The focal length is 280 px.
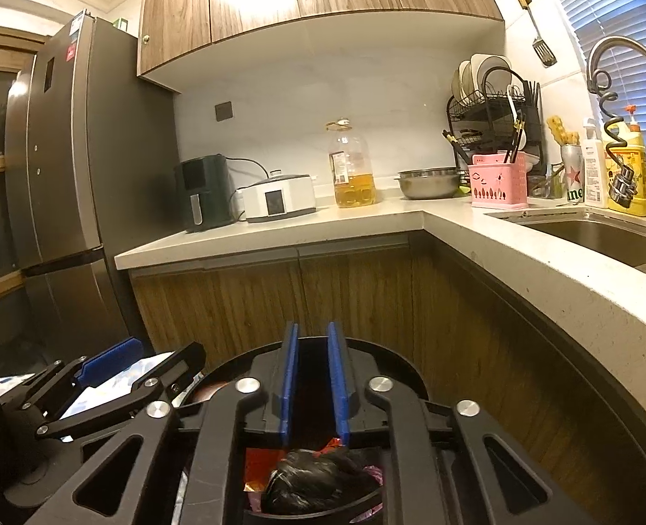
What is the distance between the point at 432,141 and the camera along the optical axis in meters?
1.143

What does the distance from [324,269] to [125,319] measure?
2.330ft

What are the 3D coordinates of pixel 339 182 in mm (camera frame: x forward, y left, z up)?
(1021, -61, 296)

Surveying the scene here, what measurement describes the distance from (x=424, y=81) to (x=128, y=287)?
150.6cm

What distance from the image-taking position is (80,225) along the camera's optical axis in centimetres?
64.0

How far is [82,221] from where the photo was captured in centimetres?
64.3

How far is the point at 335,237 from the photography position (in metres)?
0.718

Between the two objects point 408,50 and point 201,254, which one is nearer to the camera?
point 201,254

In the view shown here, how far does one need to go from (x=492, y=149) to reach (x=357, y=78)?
677 millimetres

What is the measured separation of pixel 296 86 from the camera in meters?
1.120

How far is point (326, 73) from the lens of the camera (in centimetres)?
109.3

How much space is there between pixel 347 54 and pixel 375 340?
121.4 cm

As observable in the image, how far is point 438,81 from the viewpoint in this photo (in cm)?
105.5

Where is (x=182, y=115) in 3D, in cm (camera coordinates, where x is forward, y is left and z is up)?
(118.2, 71.1, 75.1)

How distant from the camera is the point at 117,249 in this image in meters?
0.801

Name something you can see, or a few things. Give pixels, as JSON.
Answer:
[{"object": "crumpled black plastic trash bag", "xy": [317, 483]}, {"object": "bin", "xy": [313, 520]}]

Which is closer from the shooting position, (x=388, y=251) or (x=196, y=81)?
(x=388, y=251)

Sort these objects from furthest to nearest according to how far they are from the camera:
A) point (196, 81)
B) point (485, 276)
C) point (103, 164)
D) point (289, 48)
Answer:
point (196, 81) → point (289, 48) → point (103, 164) → point (485, 276)
